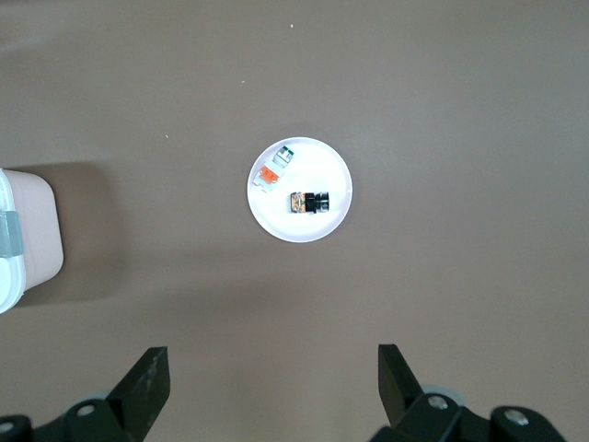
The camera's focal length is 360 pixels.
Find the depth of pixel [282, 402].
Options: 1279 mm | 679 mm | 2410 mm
679 mm

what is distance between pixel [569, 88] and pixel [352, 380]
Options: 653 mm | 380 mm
653 mm

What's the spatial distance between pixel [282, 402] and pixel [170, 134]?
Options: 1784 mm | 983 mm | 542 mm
542 mm

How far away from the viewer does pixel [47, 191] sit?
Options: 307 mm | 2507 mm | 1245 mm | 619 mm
619 mm

